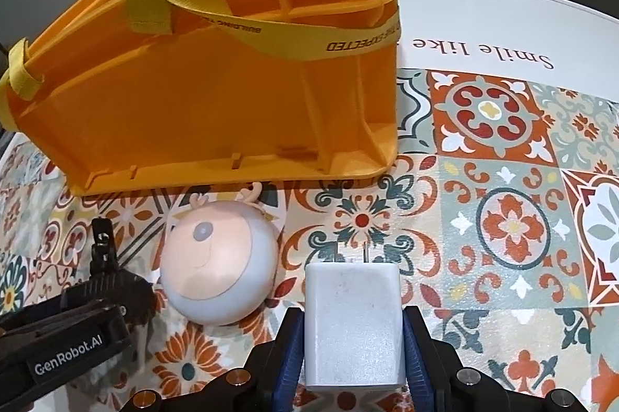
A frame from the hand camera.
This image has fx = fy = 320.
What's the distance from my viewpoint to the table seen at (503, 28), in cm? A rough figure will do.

Approx. 28 centimeters.

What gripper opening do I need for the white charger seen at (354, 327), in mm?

Approx. 35 millimeters.

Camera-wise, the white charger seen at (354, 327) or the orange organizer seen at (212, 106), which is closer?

The white charger.

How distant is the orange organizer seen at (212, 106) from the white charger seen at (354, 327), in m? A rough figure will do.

Approx. 0.13 meters.

